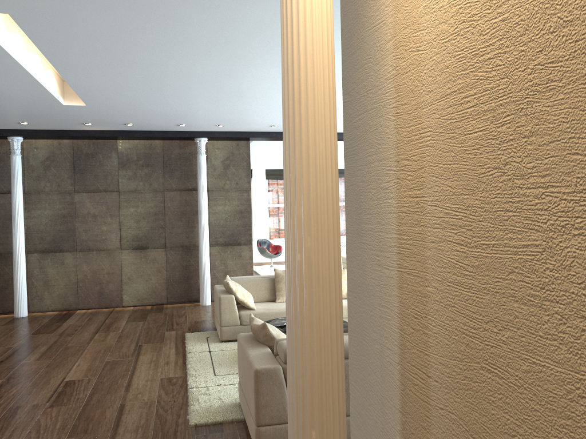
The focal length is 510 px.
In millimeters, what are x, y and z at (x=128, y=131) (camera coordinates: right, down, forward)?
(-2712, -1457, 8365)

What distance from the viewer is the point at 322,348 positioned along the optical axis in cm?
145

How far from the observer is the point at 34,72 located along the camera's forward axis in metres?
5.08

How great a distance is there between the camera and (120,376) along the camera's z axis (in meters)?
4.99

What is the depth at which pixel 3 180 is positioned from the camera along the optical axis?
8357 mm

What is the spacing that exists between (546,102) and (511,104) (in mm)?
100

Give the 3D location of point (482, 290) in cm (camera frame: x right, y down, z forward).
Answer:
(42, 16, 113)

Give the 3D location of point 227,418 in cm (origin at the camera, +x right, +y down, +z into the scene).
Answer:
(-50, 151, 384)

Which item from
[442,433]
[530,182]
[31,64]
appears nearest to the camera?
[530,182]

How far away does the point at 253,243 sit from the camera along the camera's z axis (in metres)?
16.1

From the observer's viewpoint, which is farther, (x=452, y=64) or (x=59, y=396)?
(x=59, y=396)

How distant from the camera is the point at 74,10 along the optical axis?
11.4ft

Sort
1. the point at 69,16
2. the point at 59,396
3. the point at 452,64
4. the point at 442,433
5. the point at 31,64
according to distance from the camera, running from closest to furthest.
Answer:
the point at 452,64 < the point at 442,433 < the point at 69,16 < the point at 59,396 < the point at 31,64

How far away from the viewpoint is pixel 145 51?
438cm

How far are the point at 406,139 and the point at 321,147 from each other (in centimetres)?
26

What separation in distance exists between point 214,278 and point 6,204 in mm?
3650

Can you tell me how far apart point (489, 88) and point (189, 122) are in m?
7.11

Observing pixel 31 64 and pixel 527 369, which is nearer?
pixel 527 369

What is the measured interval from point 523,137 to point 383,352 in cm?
96

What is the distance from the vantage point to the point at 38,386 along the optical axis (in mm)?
4750

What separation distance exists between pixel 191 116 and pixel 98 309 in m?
3.81

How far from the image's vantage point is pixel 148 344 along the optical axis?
6.19 meters

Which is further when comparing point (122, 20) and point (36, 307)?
point (36, 307)
